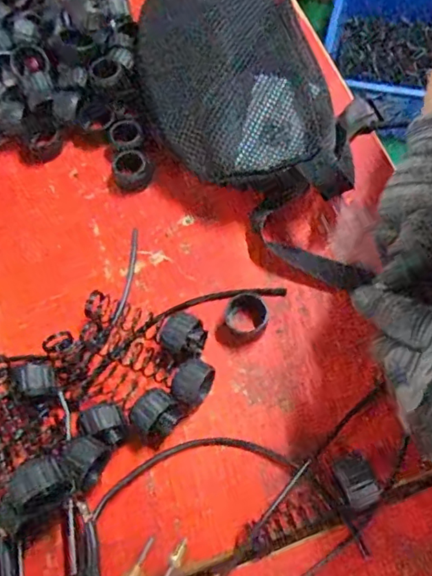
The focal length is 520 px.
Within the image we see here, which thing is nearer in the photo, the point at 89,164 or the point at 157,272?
the point at 157,272

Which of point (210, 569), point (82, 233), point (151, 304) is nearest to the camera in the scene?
point (210, 569)

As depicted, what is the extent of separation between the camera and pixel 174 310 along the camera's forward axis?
15.65 inches

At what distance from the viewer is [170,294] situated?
0.403 m

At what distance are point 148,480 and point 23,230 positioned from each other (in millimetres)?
231

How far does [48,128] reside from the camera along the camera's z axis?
473 millimetres

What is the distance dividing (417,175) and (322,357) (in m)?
0.143

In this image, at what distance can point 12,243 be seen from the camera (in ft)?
1.449

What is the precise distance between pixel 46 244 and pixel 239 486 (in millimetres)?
246

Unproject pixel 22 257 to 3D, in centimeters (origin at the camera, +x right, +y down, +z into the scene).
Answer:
(-15.5, -2.4, 43.3)

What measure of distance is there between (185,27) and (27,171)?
0.194 meters

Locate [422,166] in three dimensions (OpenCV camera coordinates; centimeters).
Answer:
(11.8, -6.9, 29.7)

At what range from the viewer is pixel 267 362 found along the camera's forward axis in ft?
1.234

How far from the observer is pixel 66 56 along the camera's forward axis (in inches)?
18.74

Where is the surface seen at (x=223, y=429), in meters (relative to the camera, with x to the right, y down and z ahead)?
(0.006, 0.098, 0.357)

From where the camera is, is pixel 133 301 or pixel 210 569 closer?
pixel 210 569

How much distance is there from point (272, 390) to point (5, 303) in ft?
0.713

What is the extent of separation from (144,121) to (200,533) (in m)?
0.333

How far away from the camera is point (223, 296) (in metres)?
0.400

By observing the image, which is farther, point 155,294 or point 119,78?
point 119,78

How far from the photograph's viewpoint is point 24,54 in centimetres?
48.1

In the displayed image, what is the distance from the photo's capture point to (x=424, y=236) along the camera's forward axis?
0.935ft

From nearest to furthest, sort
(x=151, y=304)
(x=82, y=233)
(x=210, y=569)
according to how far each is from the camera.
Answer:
(x=210, y=569), (x=151, y=304), (x=82, y=233)
